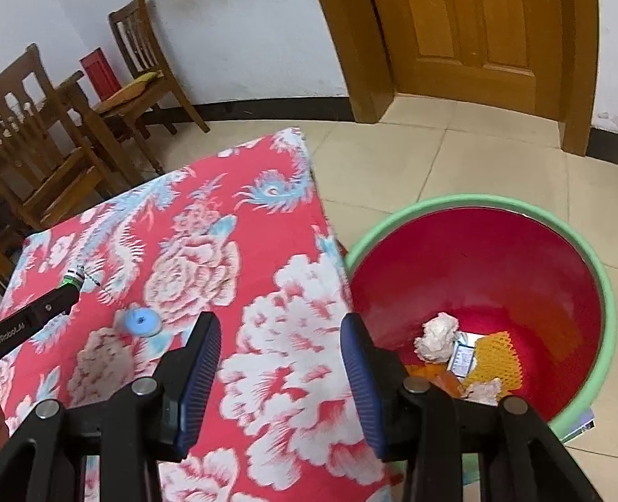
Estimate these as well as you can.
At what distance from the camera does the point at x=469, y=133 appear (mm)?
About 1162 mm.
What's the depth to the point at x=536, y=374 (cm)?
The depth is 34.9 cm.
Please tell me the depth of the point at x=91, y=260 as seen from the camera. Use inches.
It's about 15.5 in away.
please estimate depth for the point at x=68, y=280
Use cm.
The depth is 24.4 cm.
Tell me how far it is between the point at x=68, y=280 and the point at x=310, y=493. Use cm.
Close to 25.5 cm.
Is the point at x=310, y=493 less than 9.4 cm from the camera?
no
